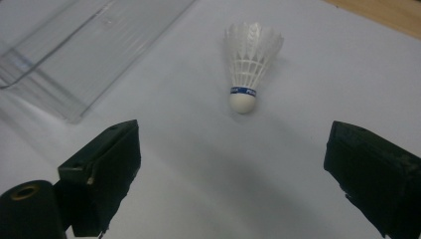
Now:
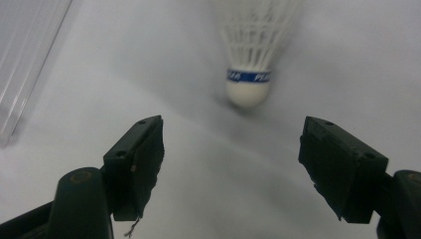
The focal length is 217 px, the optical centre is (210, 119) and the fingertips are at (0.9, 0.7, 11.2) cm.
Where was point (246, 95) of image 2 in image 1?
[241, 101]
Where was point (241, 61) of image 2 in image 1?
[239, 82]
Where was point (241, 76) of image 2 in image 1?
[239, 90]
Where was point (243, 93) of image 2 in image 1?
[239, 100]
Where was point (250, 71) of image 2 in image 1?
[244, 87]
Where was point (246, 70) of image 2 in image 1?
[242, 86]
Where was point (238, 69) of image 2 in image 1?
[237, 86]
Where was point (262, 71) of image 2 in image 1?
[251, 88]
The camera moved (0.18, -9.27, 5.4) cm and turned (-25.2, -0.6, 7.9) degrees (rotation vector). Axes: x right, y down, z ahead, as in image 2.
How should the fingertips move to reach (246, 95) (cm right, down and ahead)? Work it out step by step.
Match in image 1: (241, 101)
Lens distortion: small
Without the rotation = (241, 101) rotated by (25.2, 0.6, -7.9) degrees = (238, -11)
Disparity in y = -11 - 95 = -106 px
Pixels from centre = -11 - 119 = -130 px
Depth = (focal length · move down - pixels from centre · move ahead) / disparity = (217 · (-9.27) - (-130) · 5.4) / (-106) = (-2011.59 - (-702)) / (-106) = -1309.59 / (-106) = 12.4 cm
Right of the camera = (x - centre x) · depth / focal length = (246 - 210) · 12.4 / 217 = 2.1 cm
Down from the camera = (y - centre y) · depth / focal length = (95 - 119) · 12.4 / 217 = -1.4 cm
Offset = (right, down, depth) - fingertips = (2.1, -1.4, 12.4) - (0.9, 0.7, 11.2) = (1.2, -2.1, 1.2) cm
Would closing now pinch that exact spot? no
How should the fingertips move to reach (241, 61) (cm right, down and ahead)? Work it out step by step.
Match in image 1: (239, 82)
Lens distortion: small
Without the rotation = (239, 82) rotated by (25.2, 0.6, -7.9) degrees = (234, -37)
Disparity in y = -37 - 61 = -98 px
Pixels from centre = -37 - 119 = -156 px
Depth = (focal length · move down - pixels from centre · move ahead) / disparity = (217 · (-9.27) - (-156) · 5.4) / (-98) = (-2011.59 - (-842.4)) / (-98) = -1169.19 / (-98) = 11.9 cm
Right of the camera = (x - centre x) · depth / focal length = (241 - 210) · 11.9 / 217 = 1.7 cm
Down from the camera = (y - centre y) · depth / focal length = (61 - 119) · 11.9 / 217 = -3.2 cm
Offset = (right, down, depth) - fingertips = (1.7, -3.2, 11.9) - (0.9, 0.7, 11.2) = (0.8, -3.9, 0.7) cm
Would closing now pinch that exact spot? no
